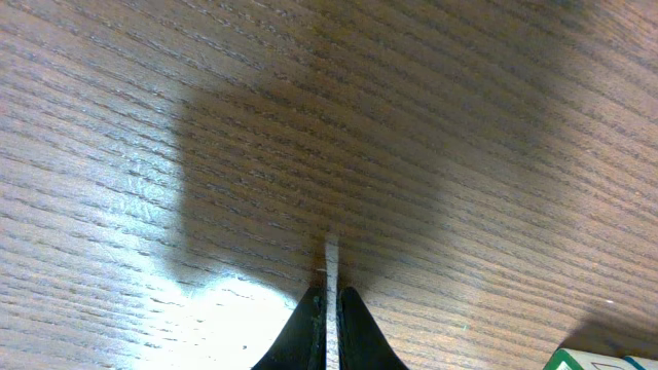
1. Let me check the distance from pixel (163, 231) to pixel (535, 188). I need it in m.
Best guess: 0.100 meters.
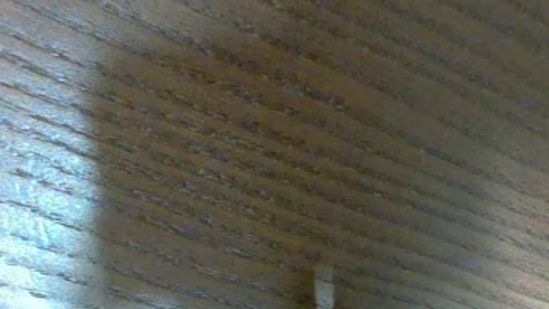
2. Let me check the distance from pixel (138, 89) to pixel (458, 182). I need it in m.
Best guess: 0.054 meters.
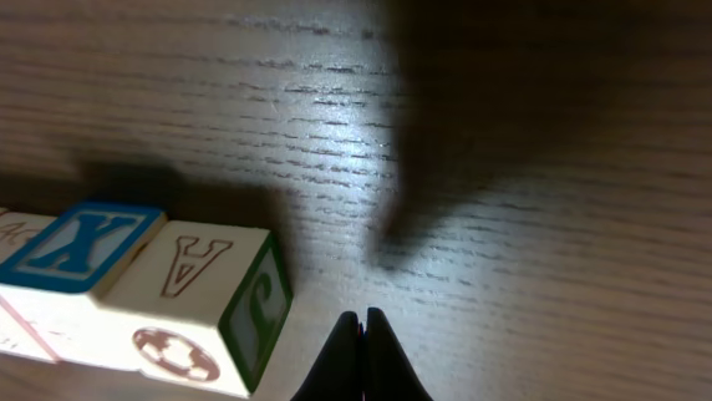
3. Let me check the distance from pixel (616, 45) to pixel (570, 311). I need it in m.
Best guess: 0.062 meters.
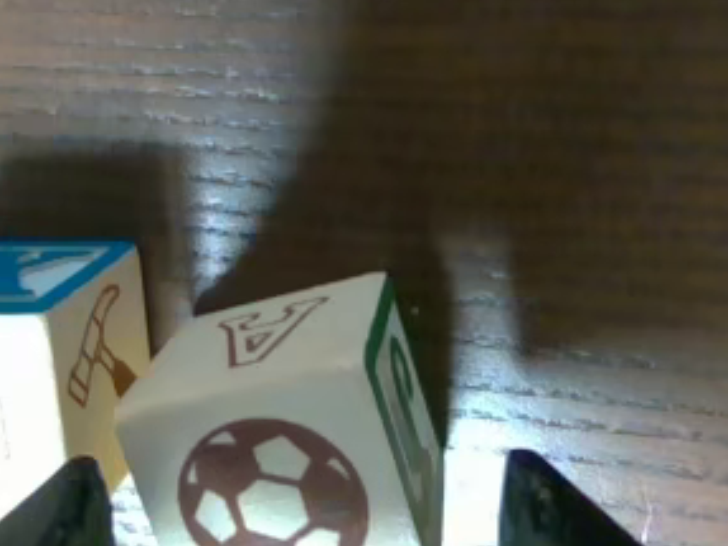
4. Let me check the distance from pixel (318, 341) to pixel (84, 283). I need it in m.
Best guess: 0.031 meters.
